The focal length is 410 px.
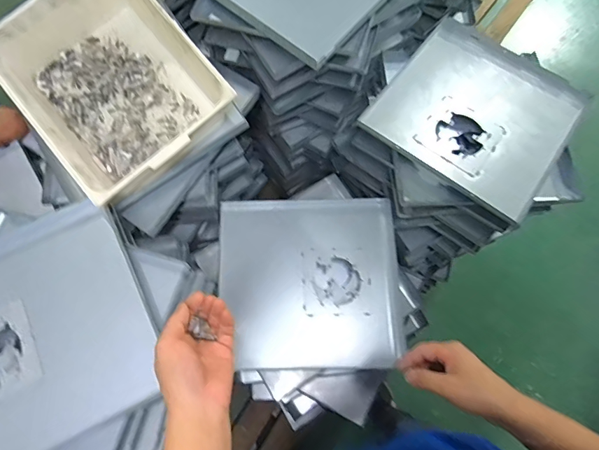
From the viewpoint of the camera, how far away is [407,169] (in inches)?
30.34

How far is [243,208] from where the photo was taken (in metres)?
0.821

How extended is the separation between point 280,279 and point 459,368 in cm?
38.3

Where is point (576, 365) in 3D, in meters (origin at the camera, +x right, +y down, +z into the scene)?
(0.863, 0.440, 1.334)

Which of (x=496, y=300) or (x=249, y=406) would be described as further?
(x=496, y=300)

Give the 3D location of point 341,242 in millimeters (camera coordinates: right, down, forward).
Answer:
(82, 35, 825)

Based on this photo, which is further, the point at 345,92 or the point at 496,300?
the point at 496,300

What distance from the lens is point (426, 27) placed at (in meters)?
1.324

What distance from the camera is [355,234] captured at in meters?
0.827

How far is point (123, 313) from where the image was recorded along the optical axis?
588 millimetres

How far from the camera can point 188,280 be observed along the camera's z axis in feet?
2.205

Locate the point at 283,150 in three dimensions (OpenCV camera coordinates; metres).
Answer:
(-0.041, -0.190, 1.052)

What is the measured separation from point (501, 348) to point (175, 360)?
1234mm

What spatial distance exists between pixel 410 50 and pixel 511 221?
445 mm

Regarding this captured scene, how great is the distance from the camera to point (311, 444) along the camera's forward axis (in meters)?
1.179

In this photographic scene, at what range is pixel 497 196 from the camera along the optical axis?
72.3cm

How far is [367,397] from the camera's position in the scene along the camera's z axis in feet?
2.636

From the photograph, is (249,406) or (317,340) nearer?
(317,340)

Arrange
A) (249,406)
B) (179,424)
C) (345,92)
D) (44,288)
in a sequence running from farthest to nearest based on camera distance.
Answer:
(249,406), (345,92), (44,288), (179,424)

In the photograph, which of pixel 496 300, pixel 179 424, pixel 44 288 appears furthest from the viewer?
pixel 496 300

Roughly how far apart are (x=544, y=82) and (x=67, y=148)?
2.902 feet

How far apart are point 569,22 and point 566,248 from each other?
98.9cm

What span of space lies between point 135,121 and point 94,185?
0.162 meters
